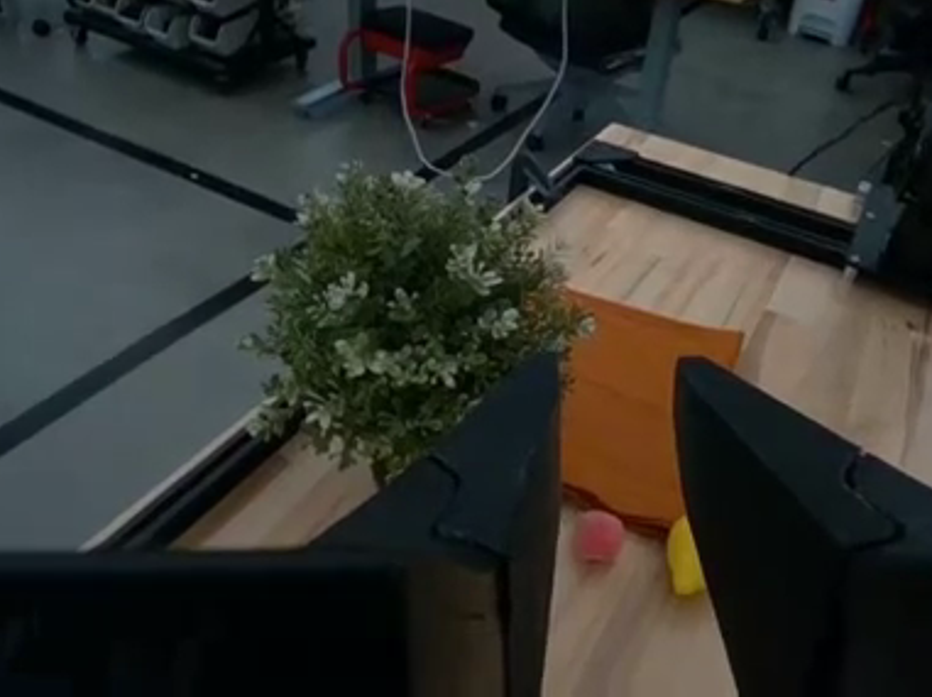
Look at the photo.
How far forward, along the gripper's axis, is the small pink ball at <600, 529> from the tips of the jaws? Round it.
31 centimetres in the pointing direction.
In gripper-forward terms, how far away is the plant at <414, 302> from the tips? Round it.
Roughly 28 centimetres.
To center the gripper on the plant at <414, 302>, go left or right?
I'd say left.
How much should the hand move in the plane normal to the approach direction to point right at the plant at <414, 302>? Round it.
You'd move 8 centimetres to the left and 10 centimetres down.
